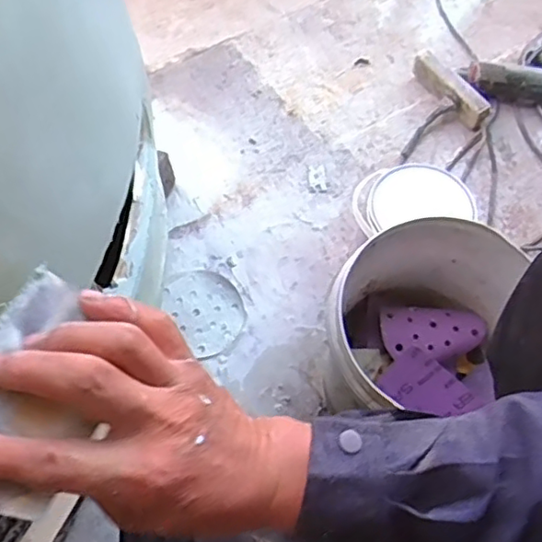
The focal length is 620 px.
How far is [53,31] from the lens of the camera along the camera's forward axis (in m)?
0.392

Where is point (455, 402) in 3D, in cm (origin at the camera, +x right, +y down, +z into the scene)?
(23.3, 16.6, 77.3)

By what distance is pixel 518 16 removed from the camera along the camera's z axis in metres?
1.350

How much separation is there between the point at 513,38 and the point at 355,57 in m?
0.357

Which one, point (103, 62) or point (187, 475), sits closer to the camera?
point (187, 475)

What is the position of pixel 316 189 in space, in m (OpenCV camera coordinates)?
(0.077, -0.139, 1.062)

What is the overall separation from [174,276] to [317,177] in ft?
0.994

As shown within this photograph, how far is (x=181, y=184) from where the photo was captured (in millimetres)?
1063

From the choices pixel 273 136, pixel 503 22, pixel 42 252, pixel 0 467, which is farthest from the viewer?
pixel 503 22

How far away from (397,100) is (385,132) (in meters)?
0.089

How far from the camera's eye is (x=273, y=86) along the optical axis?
3.889 ft

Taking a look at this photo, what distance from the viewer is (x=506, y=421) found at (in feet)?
1.219

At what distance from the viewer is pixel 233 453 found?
0.347 m

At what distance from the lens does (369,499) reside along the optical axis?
351mm

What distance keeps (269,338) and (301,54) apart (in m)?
0.605

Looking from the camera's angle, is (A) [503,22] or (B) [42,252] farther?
(A) [503,22]

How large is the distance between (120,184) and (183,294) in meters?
0.472

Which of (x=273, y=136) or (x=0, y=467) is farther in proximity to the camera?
(x=273, y=136)

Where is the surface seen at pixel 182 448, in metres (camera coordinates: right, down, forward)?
(-0.045, 0.091, 0.318)

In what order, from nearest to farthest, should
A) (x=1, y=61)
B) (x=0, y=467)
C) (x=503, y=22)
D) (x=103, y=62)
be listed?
(x=0, y=467), (x=1, y=61), (x=103, y=62), (x=503, y=22)

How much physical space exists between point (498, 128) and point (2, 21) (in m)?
0.984

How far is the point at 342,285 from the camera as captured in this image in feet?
2.310

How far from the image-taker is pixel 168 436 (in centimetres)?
31.7
